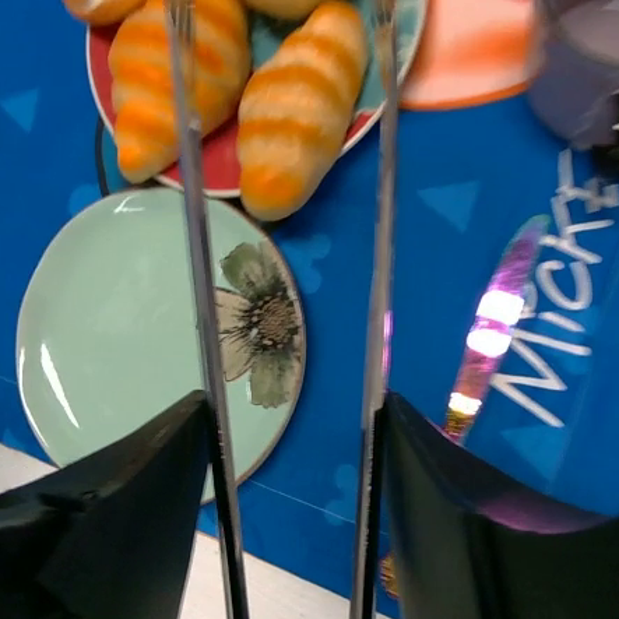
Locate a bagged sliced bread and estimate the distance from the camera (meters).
no bagged sliced bread visible
From fingertips to the bread at <298, 105>, what's the distance?
about 0.188 meters
